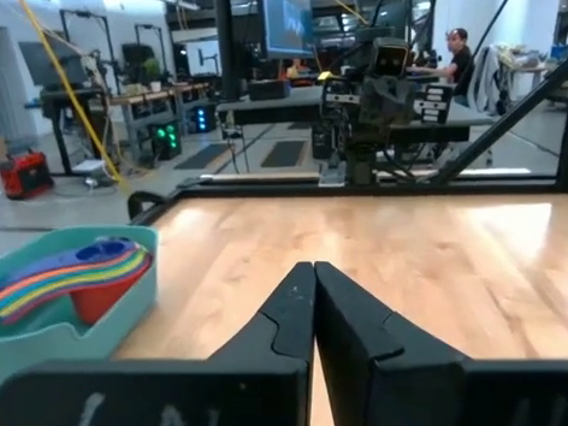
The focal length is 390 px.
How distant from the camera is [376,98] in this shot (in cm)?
53.3

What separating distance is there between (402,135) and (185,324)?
0.875 metres

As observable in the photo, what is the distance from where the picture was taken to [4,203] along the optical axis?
3666 millimetres

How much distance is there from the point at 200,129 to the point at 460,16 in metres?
3.678

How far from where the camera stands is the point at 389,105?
1.647ft

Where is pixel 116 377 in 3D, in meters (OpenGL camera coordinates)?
(-0.015, -0.015, -0.034)

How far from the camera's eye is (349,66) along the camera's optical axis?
63.5cm

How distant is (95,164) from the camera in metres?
4.236

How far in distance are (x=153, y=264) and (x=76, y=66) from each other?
4497 mm

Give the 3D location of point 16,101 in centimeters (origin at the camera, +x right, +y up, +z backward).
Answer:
(-374.0, 155.4, -536.7)

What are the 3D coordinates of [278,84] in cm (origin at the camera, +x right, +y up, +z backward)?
(-1.7, 38.6, -117.8)

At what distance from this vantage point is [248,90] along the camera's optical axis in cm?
119.4

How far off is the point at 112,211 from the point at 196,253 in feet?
9.839

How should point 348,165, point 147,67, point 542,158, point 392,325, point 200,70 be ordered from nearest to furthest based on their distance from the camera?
point 392,325, point 348,165, point 542,158, point 147,67, point 200,70

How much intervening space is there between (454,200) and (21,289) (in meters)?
0.644

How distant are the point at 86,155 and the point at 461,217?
473.6 cm

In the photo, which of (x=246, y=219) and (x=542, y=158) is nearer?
(x=246, y=219)

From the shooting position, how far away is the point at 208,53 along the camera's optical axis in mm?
5327

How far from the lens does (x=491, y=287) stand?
0.429 metres

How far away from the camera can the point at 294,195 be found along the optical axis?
0.765 metres

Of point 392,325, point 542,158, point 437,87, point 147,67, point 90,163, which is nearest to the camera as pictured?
point 392,325

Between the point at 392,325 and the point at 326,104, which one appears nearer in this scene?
the point at 392,325

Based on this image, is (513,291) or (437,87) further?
(437,87)
